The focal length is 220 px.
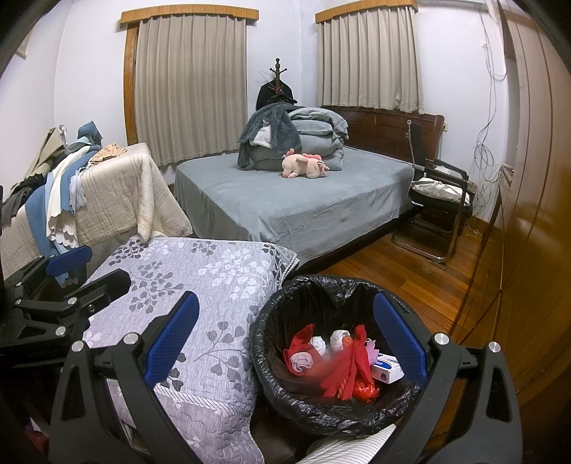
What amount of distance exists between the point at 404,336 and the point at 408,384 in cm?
32.2

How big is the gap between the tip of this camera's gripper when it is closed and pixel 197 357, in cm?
32.0

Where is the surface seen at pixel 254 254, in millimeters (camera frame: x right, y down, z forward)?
(-89, 57, 605)

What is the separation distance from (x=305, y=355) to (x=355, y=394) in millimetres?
153

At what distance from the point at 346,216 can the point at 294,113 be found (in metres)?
0.918

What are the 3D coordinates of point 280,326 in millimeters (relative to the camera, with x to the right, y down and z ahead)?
(-13, 189, 419)

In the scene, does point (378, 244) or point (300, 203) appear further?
point (378, 244)

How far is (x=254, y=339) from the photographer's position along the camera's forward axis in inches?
13.39

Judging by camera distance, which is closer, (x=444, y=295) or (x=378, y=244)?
(x=444, y=295)

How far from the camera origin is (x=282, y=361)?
38.6 centimetres

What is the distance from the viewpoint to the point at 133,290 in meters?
0.468

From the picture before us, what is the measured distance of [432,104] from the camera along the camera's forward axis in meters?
1.606

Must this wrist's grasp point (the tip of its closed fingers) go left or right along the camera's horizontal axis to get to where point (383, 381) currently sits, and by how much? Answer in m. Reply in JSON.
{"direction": "right", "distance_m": 0.179}

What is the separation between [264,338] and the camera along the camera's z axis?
0.344m

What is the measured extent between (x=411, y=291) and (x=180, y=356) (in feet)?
3.991

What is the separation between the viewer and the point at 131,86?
1.594 meters

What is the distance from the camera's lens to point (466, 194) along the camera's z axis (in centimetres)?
116.4

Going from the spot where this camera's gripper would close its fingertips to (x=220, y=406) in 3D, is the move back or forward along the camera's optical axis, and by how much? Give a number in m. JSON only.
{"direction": "forward", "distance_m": 0.126}

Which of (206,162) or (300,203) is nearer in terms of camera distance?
(300,203)

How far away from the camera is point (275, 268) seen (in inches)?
23.77

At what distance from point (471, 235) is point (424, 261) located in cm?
93.6

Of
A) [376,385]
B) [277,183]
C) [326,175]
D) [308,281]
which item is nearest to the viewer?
[376,385]

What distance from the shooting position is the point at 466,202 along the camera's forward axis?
104.8 cm

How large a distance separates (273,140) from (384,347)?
145.8cm

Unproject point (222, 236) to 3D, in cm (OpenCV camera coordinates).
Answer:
(-35.9, 1.4, 119.4)

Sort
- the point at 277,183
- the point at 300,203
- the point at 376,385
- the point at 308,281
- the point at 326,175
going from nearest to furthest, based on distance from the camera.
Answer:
the point at 376,385 → the point at 308,281 → the point at 300,203 → the point at 277,183 → the point at 326,175

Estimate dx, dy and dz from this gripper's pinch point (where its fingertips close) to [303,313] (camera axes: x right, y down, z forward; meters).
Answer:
(0.037, 0.143, 0.345)
